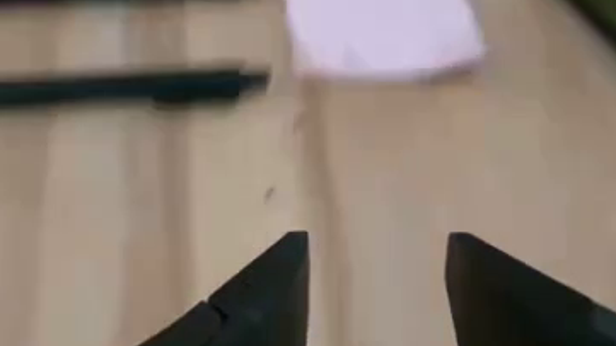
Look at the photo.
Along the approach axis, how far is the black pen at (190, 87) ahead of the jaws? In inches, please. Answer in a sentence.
The forward distance from the fingertips along the tool axis to the black pen at (190, 87) is 4 inches.
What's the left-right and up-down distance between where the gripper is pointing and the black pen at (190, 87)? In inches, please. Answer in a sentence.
For a straight-on approach to the black pen at (190, 87), shift the end effector 2 inches to the left and 0 inches up.
